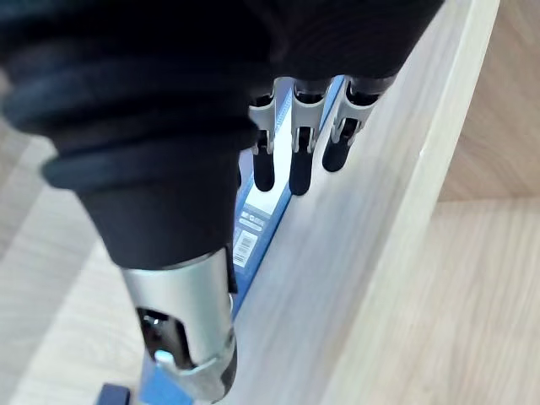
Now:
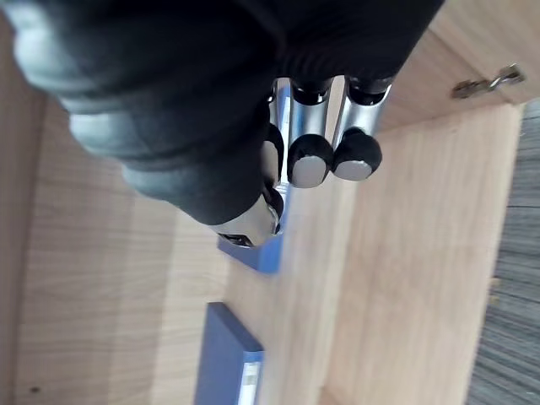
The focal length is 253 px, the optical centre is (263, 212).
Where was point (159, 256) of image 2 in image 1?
[52, 284]
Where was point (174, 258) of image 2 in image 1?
[74, 294]
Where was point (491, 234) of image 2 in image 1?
out of view
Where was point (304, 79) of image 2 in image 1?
on the gripper
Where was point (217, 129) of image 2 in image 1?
on the gripper
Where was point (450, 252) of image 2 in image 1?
out of view
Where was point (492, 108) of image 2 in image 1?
out of view
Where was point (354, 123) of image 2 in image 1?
moved
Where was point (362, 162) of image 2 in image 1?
moved
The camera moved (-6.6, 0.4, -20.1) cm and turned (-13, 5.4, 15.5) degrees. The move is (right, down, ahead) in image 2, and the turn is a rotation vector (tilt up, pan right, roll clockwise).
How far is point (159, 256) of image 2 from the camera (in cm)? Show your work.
Match in image 1: (52, 284)
Lens distortion: small
Corrected for the turn = (52, 284) rotated by (13, -5.4, -15.5) degrees = (45, 286)
Disparity in x = 45 - 159 = -114 px
Pixels from centre = 45 - 263 = -218 px
Depth = (focal length * move right - pixels from centre * move ahead) / disparity = (253 * (-6.6) - (-218) * (-20.1)) / (-114) = (-1669.8 - 4381.8) / (-114) = -6051.6 / (-114) = 53.1 cm
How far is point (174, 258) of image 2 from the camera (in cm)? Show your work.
Match in image 1: (74, 294)
Lens distortion: small
Corrected for the turn = (74, 294) rotated by (13, -5.4, -15.5) degrees = (71, 288)
Disparity in x = 71 - 174 = -103 px
Pixels from centre = 71 - 263 = -192 px
Depth = (focal length * move right - pixels from centre * move ahead) / disparity = (253 * (-6.6) - (-192) * (-20.1)) / (-103) = (-1669.8 - 3859.2) / (-103) = -5529 / (-103) = 53.7 cm
